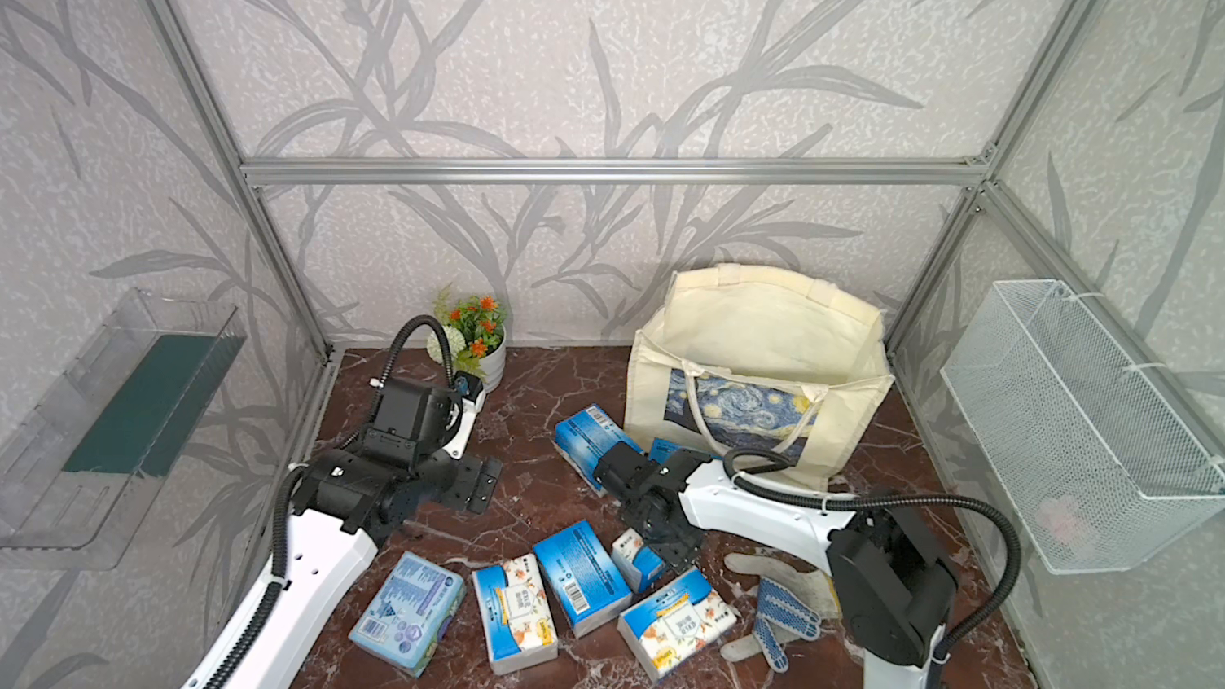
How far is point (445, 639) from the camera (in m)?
0.855
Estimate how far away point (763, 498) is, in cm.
57.9
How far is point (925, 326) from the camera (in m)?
1.176
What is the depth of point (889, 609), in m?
0.482
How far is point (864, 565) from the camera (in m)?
0.482
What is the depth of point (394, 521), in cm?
51.1
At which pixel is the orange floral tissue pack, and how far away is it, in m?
(669, 624), 0.801 m
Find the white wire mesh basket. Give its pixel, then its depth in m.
(1106, 471), 0.629 m
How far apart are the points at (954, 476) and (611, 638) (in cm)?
70.2
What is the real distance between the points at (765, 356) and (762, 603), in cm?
41.0
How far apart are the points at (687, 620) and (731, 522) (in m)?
0.263
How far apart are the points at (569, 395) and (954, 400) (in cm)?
63.6
